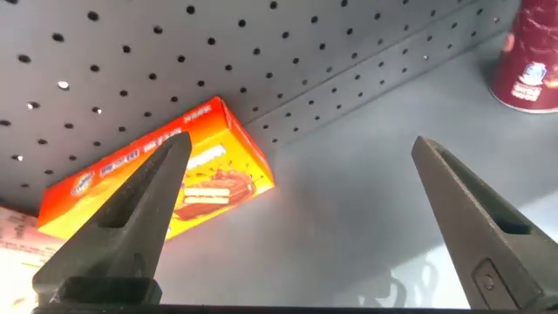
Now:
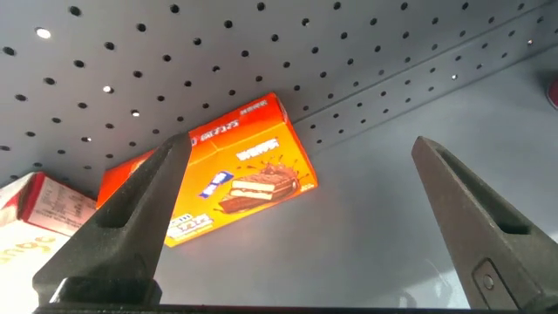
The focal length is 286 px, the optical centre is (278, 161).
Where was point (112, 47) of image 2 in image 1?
[29, 60]
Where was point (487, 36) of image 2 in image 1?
[431, 28]
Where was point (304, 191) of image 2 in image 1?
[262, 192]
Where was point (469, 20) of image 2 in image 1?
[411, 14]
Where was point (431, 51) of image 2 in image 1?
[377, 46]
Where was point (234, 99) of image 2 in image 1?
[177, 106]
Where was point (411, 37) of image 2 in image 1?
[355, 34]
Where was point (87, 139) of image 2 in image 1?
[18, 158]
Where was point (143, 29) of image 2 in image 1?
[61, 39]
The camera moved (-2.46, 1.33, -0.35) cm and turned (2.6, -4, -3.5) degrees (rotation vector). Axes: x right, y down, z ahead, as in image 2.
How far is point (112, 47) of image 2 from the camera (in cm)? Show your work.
Match in image 1: (29, 60)
Lens distortion: small
Corrected for the turn = (29, 60) rotated by (-2.6, 4, 3.5) degrees = (71, 66)
Disparity in x = 71 - 112 = -41 px
Pixels from centre = 71 - 278 = -207 px
Depth = (focal length × move right - pixels from centre × move ahead) / disparity = (286 × (-2.46) - (-207) × (-0.35)) / (-41) = (-703.56 - 72.45) / (-41) = -776.01 / (-41) = 18.9 cm
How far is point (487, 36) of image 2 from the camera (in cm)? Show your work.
Match in image 1: (431, 28)
Lens distortion: small
Corrected for the turn = (431, 28) rotated by (-2.6, 4, 3.5) degrees = (462, 49)
Disparity in x = 462 - 487 = -25 px
Pixels from centre = 462 - 278 = 184 px
Depth = (focal length × move right - pixels from centre × move ahead) / disparity = (286 × (-2.46) - 184 × (-0.35)) / (-25) = (-703.56 - (-64.4)) / (-25) = -639.16 / (-25) = 25.6 cm
